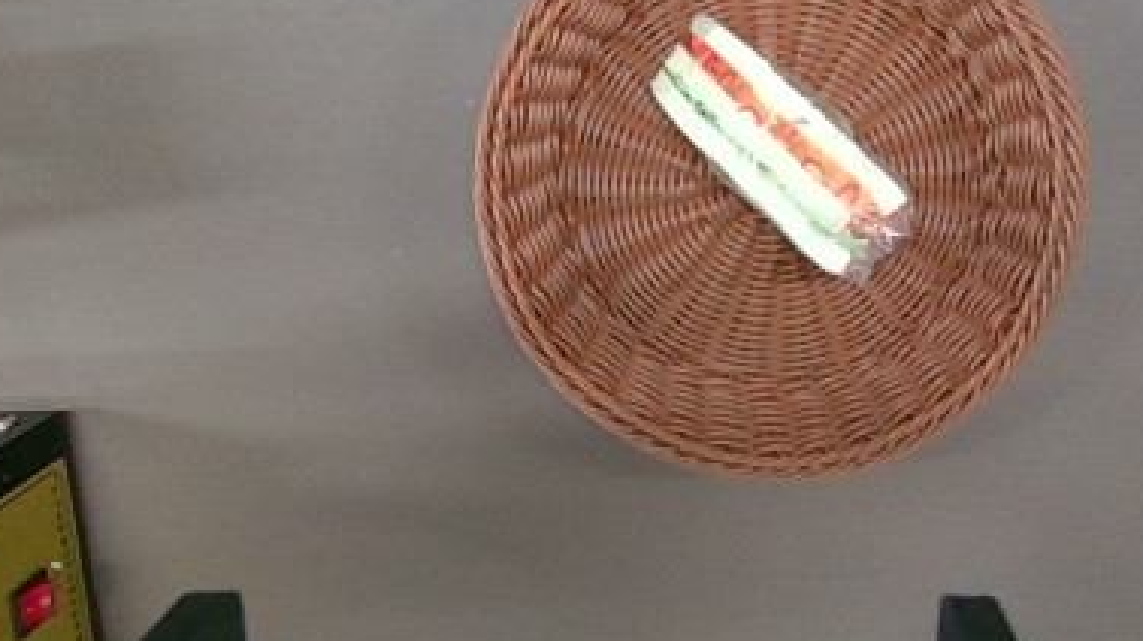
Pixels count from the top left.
<question>At the same distance, could all of the basket near 591,291 be captured in a frame sized to just contain the sandwich?</question>
<answer>no</answer>
<question>True or false: the basket near 591,291 is not smaller than the sandwich in real life?</question>
<answer>true</answer>
<question>Where, right or left, would the sandwich be in a left-right mirrored copy of the picture?</question>
<answer>left</answer>
